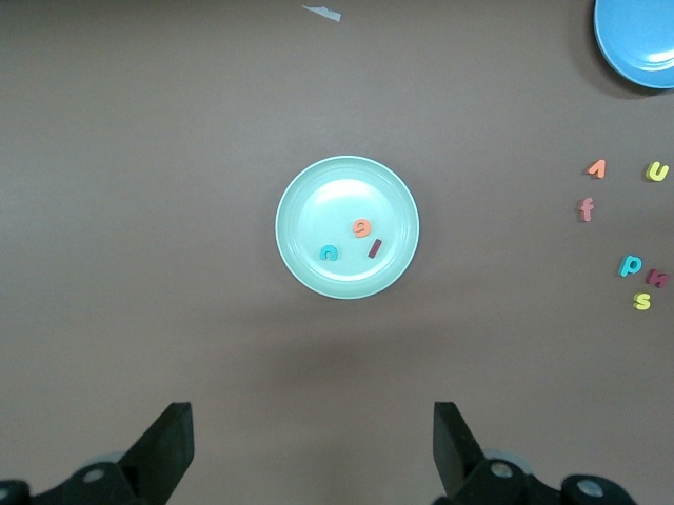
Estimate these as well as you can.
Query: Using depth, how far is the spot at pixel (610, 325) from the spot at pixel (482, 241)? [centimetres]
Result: 23.3
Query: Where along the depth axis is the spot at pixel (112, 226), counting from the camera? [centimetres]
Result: 58.6
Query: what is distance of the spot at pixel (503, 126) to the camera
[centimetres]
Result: 56.8
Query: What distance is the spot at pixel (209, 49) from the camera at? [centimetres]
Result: 55.7
